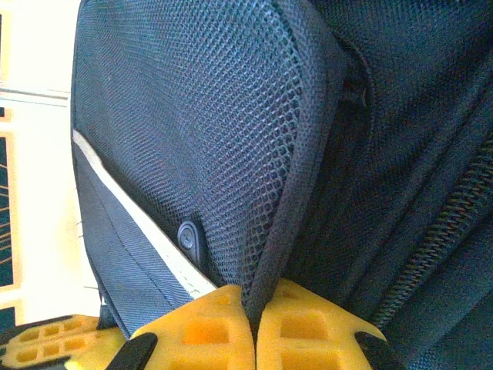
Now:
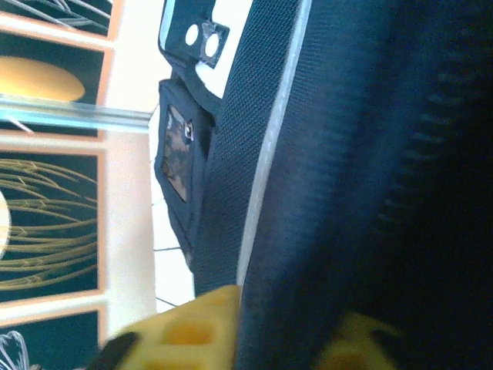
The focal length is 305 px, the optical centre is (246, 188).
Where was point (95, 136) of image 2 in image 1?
[2, 114]
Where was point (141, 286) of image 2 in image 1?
[63, 278]
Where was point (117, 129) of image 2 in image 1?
[26, 109]
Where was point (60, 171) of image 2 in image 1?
out of view
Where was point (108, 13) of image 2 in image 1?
out of view
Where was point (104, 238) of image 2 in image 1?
[16, 229]
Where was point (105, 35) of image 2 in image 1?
out of view
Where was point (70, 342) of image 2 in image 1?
out of view
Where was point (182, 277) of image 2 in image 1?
hidden
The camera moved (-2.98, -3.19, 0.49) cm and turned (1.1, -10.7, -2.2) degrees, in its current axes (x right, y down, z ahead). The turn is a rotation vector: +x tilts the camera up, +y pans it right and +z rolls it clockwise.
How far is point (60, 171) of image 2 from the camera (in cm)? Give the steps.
Match in image 1: out of view, so can't triangulate
Estimated depth ≈ 67.0 cm
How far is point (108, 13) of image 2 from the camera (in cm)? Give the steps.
Match in image 1: out of view, so can't triangulate
Estimated depth ≈ 43.3 cm
